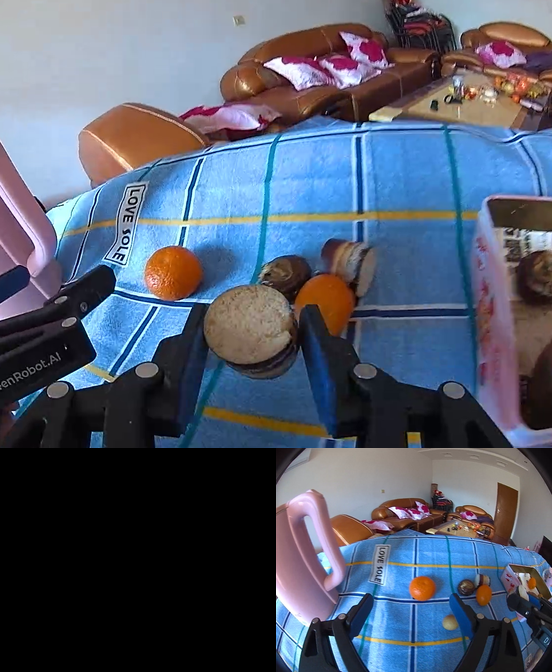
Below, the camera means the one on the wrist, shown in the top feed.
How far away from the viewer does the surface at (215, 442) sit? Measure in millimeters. 133mm
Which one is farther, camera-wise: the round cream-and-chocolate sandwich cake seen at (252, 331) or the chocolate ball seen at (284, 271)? the chocolate ball
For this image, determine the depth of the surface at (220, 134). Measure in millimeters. 1269mm
